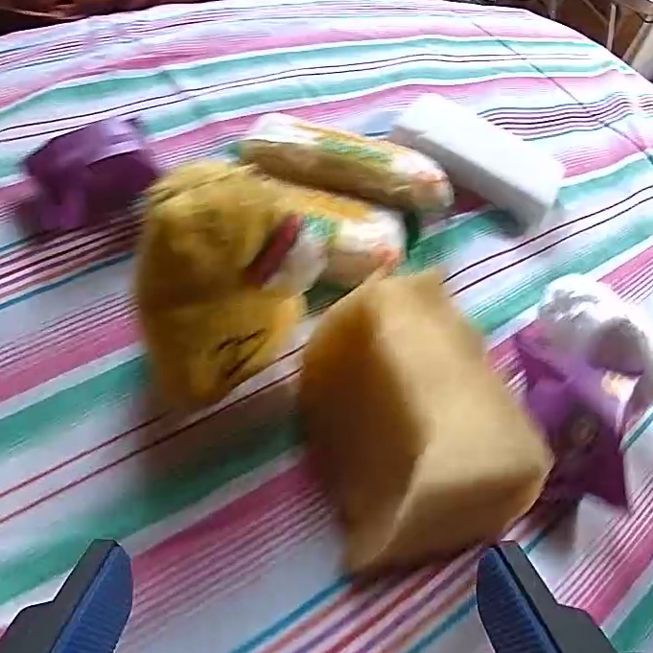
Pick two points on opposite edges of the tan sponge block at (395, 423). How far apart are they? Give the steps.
Actual size ≈ 7.1 cm
Edge pixels: (306, 453), (509, 385)
Size in the image = √((509 − 306)² + (453 − 385)²) = 214 px
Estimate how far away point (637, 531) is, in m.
0.205
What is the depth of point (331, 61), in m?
0.362
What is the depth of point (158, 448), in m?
0.188
